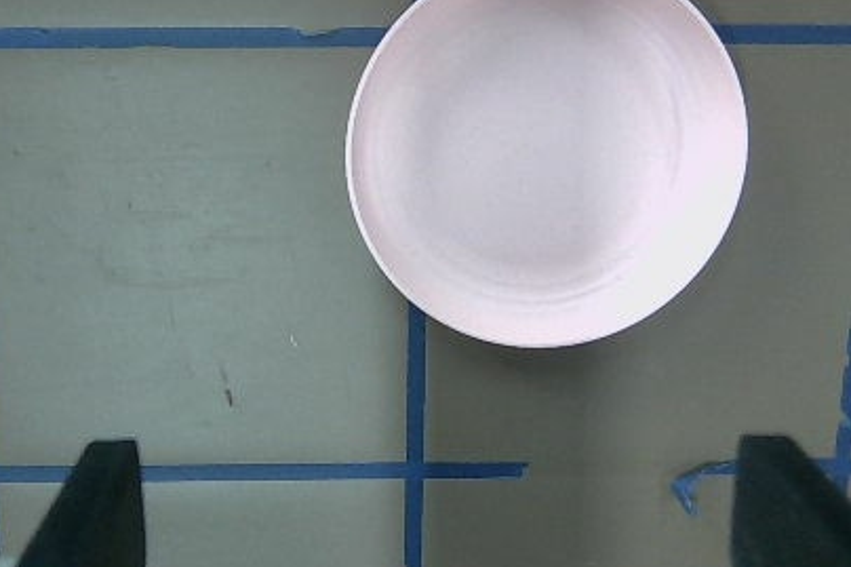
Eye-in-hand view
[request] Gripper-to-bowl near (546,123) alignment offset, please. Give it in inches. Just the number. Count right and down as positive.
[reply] (2.9, -0.7)
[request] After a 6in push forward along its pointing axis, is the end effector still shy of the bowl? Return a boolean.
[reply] True
